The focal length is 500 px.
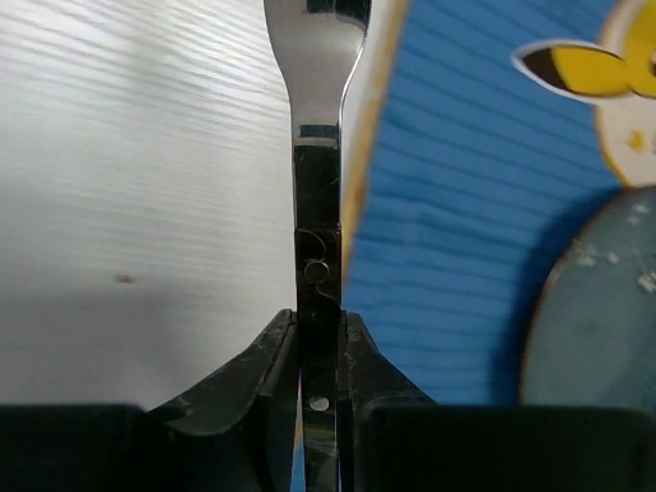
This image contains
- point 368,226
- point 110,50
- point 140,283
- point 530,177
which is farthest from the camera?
point 530,177

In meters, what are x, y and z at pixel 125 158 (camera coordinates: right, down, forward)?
(-0.076, -0.033, 0.191)

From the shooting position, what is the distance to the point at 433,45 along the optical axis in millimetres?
243

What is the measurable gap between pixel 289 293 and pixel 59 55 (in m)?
0.131

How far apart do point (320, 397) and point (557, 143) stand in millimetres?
243

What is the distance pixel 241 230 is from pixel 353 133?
2.72 inches

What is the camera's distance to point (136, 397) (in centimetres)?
21.2

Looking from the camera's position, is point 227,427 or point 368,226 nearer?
point 227,427

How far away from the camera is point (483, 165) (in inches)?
10.87

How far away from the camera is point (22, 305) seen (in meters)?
0.185

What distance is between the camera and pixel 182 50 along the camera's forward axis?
193 millimetres

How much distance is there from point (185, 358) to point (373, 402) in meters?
0.158

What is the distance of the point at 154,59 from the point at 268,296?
0.357ft

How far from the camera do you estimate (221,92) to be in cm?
20.3

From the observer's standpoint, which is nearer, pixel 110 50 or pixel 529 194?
pixel 110 50

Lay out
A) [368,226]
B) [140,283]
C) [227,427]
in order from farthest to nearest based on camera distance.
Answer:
1. [368,226]
2. [140,283]
3. [227,427]

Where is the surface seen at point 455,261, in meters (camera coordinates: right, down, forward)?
(0.072, 0.009, 0.282)

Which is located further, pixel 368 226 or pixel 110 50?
pixel 368 226

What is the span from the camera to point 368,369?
96mm

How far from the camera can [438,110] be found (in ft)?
0.830

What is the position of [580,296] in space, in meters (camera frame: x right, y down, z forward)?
(0.174, 0.035, 0.338)

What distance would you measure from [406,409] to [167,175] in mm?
184

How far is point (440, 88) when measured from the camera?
251 mm
